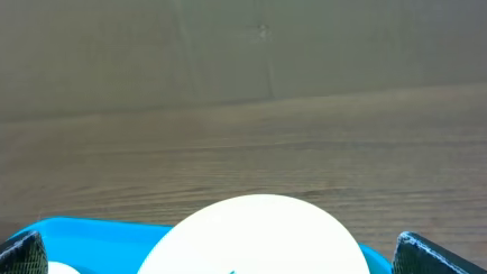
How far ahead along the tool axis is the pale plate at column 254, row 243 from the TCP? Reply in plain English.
For the fingertips to be even with the pale plate at column 254, row 243, the arm must advance 0.180 meters.
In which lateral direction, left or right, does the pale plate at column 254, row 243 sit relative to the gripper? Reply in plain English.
Relative to the gripper, the pale plate at column 254, row 243 is on the right.
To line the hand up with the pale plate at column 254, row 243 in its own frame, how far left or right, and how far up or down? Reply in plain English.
The sideways and vertical offset from the gripper's axis to the pale plate at column 254, row 243 is 0.032 meters right and 0.168 meters down.
